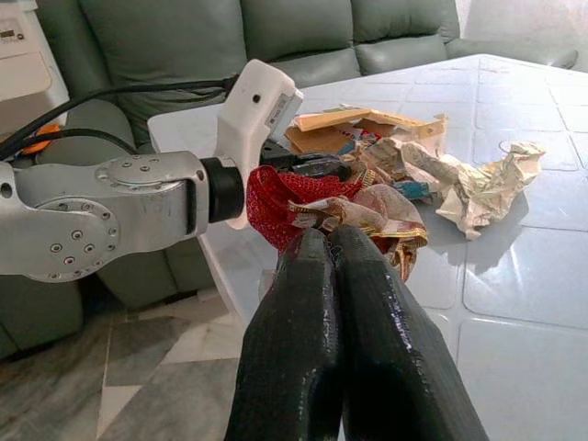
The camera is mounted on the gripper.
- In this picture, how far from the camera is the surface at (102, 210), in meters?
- 0.209 meters
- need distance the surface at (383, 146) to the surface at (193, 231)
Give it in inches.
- 8.4 inches
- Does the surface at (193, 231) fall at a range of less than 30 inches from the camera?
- Yes
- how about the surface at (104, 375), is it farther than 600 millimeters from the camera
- Yes
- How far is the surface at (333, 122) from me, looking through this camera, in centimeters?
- 44.7 centimeters
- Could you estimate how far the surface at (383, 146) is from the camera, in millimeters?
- 376 millimeters
